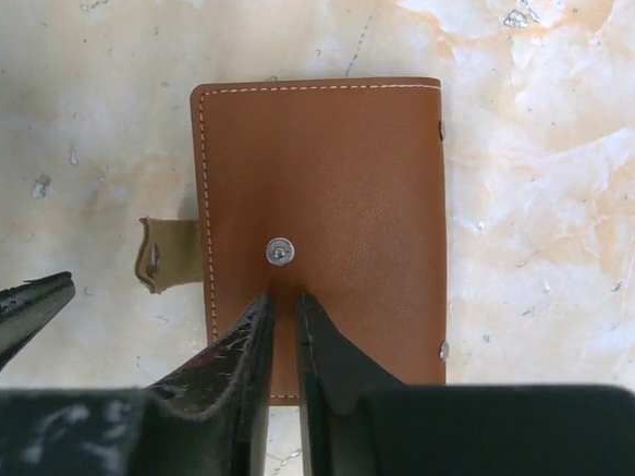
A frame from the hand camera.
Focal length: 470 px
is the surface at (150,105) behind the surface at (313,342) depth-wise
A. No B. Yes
B.

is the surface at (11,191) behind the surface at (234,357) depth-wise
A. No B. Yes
B.

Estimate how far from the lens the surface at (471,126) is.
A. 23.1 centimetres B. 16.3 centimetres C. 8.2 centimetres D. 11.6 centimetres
B.

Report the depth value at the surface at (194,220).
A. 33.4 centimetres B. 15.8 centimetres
B.

